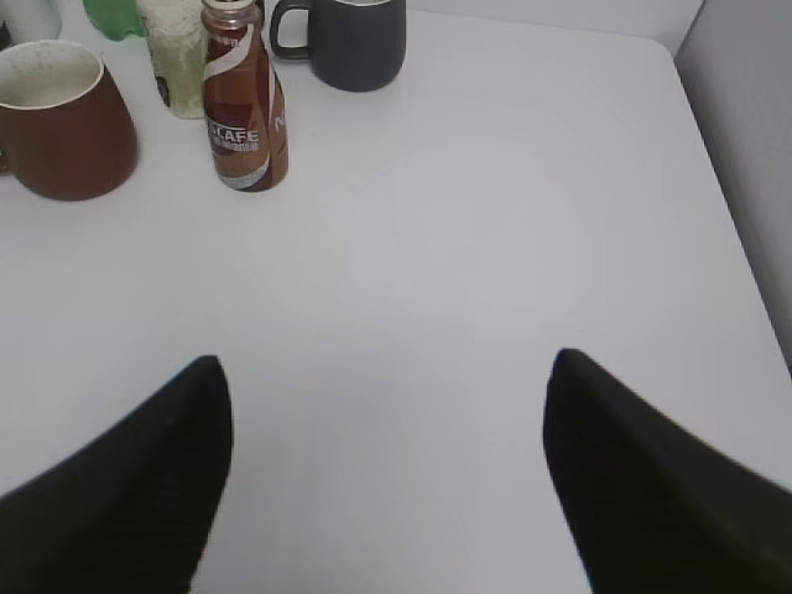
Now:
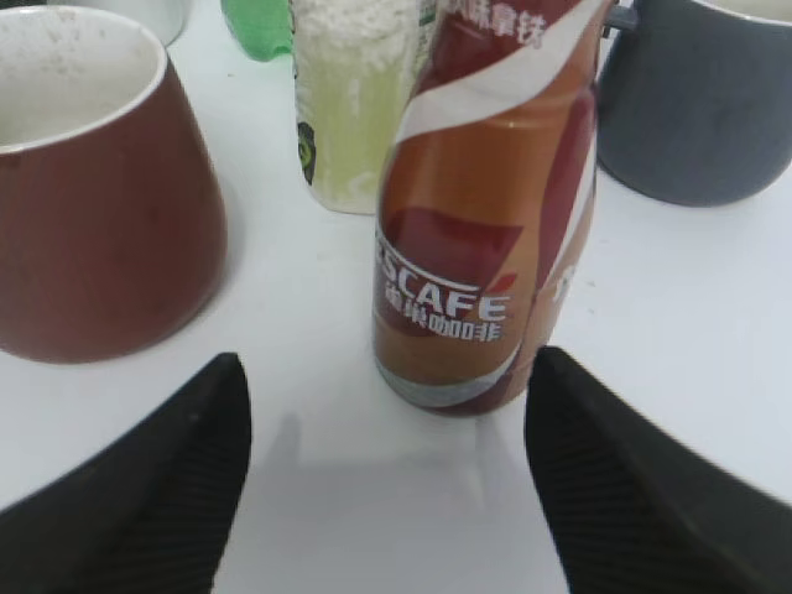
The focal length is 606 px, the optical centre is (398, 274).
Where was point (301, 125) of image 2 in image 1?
[158, 77]
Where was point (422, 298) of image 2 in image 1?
[227, 137]
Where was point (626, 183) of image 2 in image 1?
[330, 85]
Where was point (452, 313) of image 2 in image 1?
[239, 141]
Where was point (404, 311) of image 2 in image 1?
[222, 145]
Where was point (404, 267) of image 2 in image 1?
[217, 126]
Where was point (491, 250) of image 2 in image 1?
[245, 113]
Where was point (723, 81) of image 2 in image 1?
[349, 32]
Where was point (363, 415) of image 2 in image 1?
[218, 197]
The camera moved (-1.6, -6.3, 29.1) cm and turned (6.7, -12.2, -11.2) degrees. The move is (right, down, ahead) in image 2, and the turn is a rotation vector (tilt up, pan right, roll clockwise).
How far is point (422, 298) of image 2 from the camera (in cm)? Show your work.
Same point in image 1: (227, 137)
Lens distortion: small
With the camera's turn undone = (227, 137) rotated by (-6.7, 12.2, 11.2) degrees = (383, 196)
Shift in y = 196 - 298 = -102 px
Pixels from centre = 196 - 274 = -78 px
Depth = (focal length · move down - pixels from centre · move ahead) / shift = (606 · (-6.3) - (-78) · 29.1) / (-102) = (-3817.8 - (-2269.8)) / (-102) = -1548 / (-102) = 15.2 cm
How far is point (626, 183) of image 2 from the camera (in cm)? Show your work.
Same point in image 1: (330, 85)
Lens distortion: small
With the camera's turn undone = (330, 85) rotated by (-6.7, 12.2, 11.2) degrees = (489, 163)
Shift in x = 489 - 626 = -137 px
Pixels from centre = 489 - 398 = 91 px
Depth = (focal length · move right - pixels from centre · move ahead) / shift = (606 · (-1.6) - 91 · 29.1) / (-137) = (-969.6 - 2648.1) / (-137) = -3617.7 / (-137) = 26.4 cm
